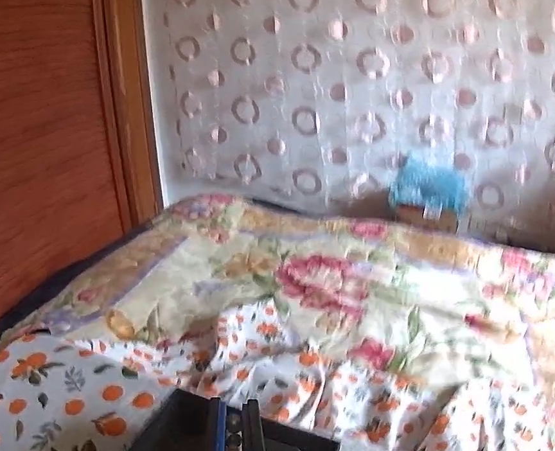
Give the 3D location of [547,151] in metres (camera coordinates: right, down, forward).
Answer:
(1.273, -0.426, 1.542)

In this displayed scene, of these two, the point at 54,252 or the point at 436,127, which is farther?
the point at 436,127

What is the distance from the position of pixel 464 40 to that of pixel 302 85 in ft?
2.702

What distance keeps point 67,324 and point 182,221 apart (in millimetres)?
611

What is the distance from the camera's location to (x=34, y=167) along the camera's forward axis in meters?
0.913

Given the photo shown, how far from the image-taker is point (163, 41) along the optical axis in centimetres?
199.2

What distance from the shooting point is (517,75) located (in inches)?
58.99

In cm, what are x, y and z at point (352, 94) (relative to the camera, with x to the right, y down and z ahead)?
(36.6, -64.4, 183.3)

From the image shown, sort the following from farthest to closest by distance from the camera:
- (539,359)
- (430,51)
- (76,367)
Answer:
(430,51)
(539,359)
(76,367)

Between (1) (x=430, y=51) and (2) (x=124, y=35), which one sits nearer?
(1) (x=430, y=51)

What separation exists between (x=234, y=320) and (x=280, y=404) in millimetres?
275

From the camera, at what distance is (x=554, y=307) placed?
0.928 metres

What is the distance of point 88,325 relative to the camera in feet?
2.509

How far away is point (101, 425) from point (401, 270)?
0.951m

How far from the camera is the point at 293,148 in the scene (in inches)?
80.07

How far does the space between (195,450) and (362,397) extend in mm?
641

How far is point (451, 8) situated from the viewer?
1.502 meters

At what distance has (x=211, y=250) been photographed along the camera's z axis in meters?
1.179

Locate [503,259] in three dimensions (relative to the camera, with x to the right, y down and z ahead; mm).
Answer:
(736, 69, 1135)

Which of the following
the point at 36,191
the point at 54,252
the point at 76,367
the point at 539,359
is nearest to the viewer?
the point at 76,367

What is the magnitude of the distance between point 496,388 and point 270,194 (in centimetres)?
166.2

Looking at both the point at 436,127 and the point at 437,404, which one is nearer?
the point at 437,404

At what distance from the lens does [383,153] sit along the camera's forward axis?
190.2 centimetres
